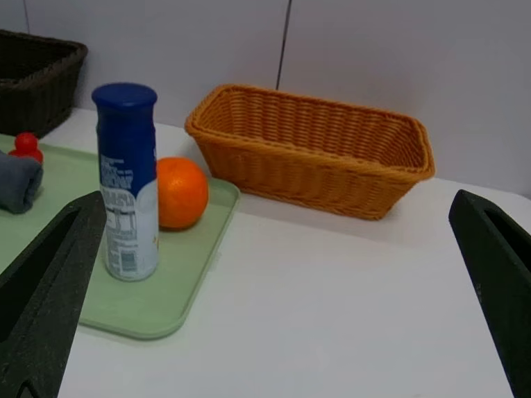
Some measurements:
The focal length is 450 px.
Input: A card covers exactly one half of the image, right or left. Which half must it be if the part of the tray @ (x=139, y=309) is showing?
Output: Right.
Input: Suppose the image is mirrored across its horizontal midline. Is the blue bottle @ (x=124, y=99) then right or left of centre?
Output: Left.
